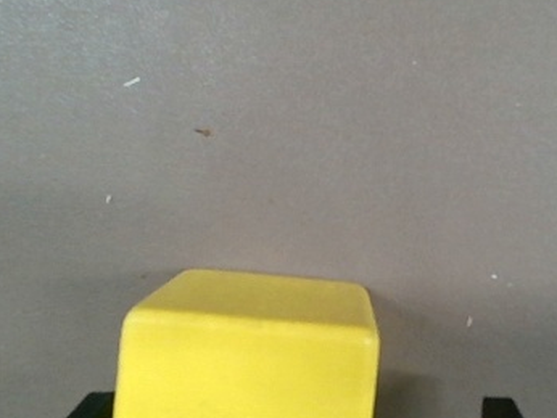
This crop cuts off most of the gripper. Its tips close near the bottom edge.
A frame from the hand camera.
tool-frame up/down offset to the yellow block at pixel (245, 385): up by 2.7 cm
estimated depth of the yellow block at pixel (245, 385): 11.9 cm
